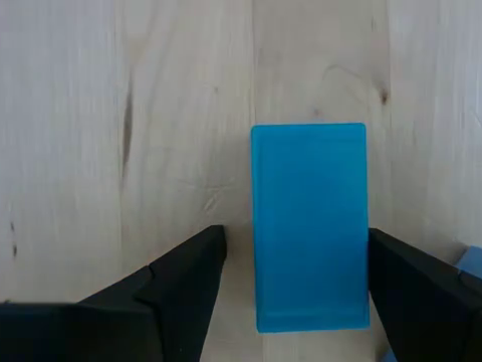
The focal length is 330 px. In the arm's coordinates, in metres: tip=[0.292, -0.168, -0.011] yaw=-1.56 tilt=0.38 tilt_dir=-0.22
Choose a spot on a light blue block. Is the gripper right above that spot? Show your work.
Light blue block: pixel (308, 156)
Spot straight below the gripper: (291, 240)
Gap right in the image ≈ 0.001 m
Gap up in the image ≈ 0.026 m
Image right, in the arm's axes = (cos(yaw), sin(yaw)) = (cos(-1.56), sin(-1.56)) = (0.011, -1.000)
Image up, in the arm's axes = (-sin(yaw), cos(yaw)) = (1.000, 0.011)
Move = gap right · image right + gap up · image up = 0.001 · (0.011, -1.000) + 0.026 · (1.000, 0.011) = (0.026, -0.001) m
Target = tip + move = (0.292, -0.168) + (0.026, -0.001) = (0.318, -0.169) m
Distance to move = √(0.026² + (-0.001)²) = 0.026 m
Lined up (within 0.02 m)? 0.026 ≥ 0.02, so no
